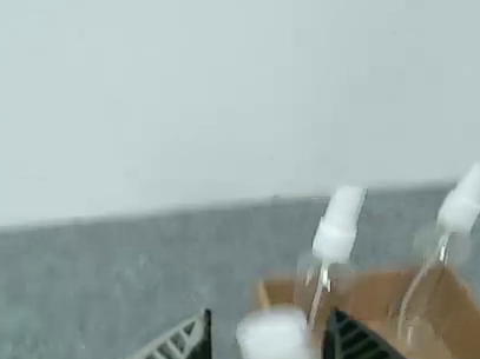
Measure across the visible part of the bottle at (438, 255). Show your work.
Real size ≈ 13.4 cm
Edges: (408, 345), (467, 172)
Size in the image = √((467 - 408)² + (345 - 172)²) = 183 px
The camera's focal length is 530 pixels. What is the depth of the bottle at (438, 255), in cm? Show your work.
Distance from the camera = focal length × real size / size in the image = 530 × 13.4 / 183 = 38.8 cm
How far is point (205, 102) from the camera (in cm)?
46.6
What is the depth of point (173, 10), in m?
0.413
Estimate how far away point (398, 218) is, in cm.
53.2
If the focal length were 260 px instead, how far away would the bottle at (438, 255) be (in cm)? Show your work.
Distance from the camera = focal length × real size / size in the image = 260 × 13.4 / 183 = 19.0 cm
